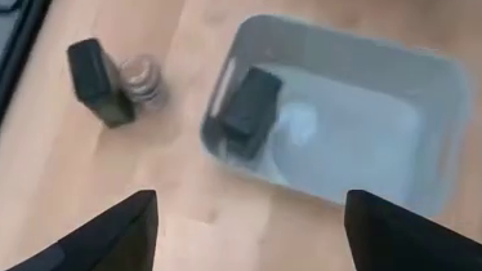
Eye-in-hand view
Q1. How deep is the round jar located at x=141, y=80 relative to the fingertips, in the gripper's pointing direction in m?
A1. around 0.284 m

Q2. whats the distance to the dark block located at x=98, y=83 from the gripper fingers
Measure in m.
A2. around 0.283 m

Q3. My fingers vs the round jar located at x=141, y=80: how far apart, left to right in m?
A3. 0.076 m to the left

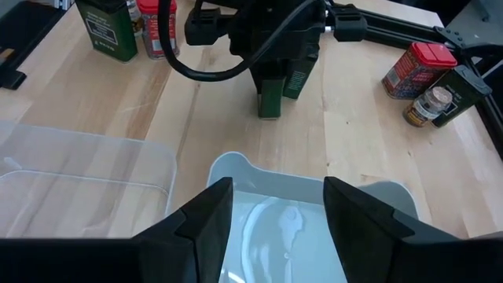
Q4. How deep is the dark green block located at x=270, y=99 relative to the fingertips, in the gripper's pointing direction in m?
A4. around 0.227 m

